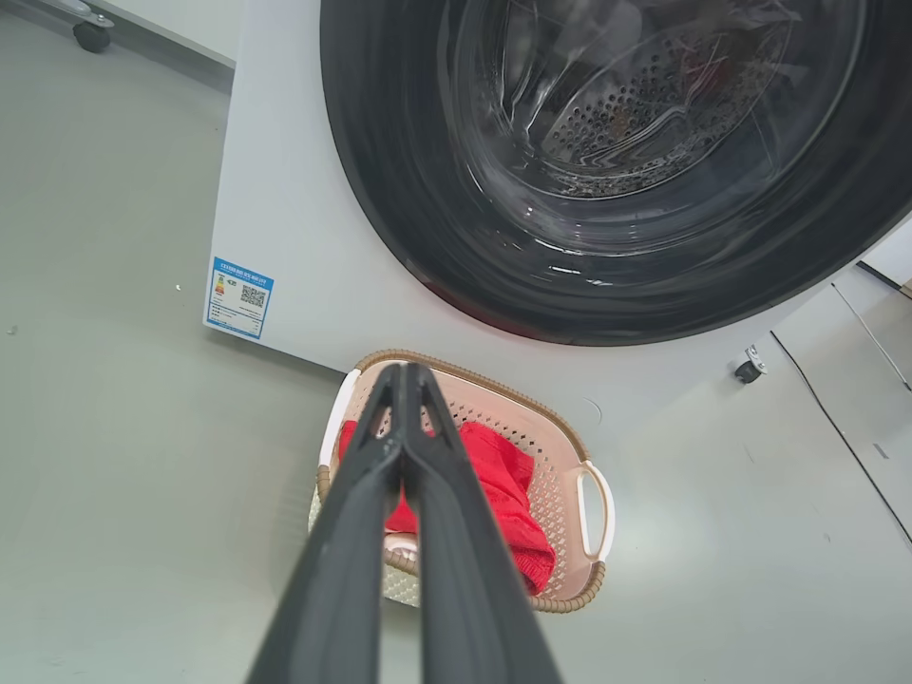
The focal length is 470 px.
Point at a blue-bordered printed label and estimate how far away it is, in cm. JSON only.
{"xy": [241, 288], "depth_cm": 53.9}
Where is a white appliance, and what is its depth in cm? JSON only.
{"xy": [313, 293], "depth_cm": 53.2}
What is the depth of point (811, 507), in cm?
94.0
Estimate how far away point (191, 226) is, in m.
0.74
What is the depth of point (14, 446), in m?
0.45
